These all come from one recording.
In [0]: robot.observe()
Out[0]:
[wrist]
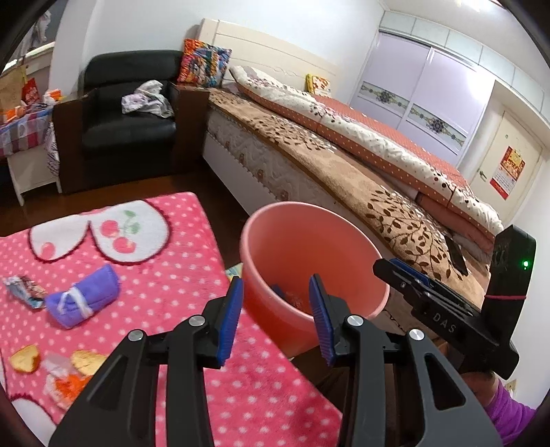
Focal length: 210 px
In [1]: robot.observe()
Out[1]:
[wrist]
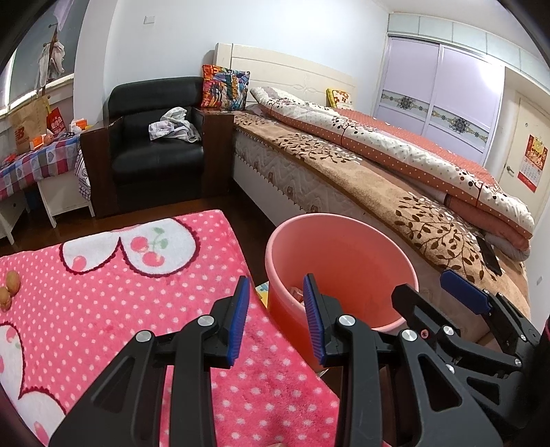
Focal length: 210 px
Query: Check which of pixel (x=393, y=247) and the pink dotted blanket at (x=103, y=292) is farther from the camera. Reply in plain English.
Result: That would be pixel (x=393, y=247).
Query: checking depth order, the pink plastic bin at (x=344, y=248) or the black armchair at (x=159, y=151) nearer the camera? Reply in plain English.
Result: the pink plastic bin
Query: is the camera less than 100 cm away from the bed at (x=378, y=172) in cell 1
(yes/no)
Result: yes
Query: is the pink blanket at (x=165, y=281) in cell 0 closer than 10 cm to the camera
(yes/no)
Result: no
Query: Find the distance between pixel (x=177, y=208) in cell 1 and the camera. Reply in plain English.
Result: Roughly 118 cm.
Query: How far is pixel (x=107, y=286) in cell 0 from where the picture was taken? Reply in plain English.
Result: 16 cm.
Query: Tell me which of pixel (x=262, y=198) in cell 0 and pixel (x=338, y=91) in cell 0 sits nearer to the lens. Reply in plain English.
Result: Pixel (x=262, y=198) in cell 0 is in front.
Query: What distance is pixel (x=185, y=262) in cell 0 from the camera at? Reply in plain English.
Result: It's roughly 24 cm from the lens.
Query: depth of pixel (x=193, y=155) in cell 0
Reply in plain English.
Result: It's 117 cm away.
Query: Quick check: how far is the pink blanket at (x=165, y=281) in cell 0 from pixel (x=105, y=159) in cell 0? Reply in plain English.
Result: Around 106 cm, point to point.
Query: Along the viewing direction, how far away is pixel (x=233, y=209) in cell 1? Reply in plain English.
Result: Pixel (x=233, y=209) in cell 1 sits about 126 cm away.
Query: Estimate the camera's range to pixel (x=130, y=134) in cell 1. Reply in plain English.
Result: Roughly 108 cm.
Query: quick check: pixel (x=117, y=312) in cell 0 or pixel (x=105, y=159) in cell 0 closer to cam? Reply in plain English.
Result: pixel (x=117, y=312) in cell 0
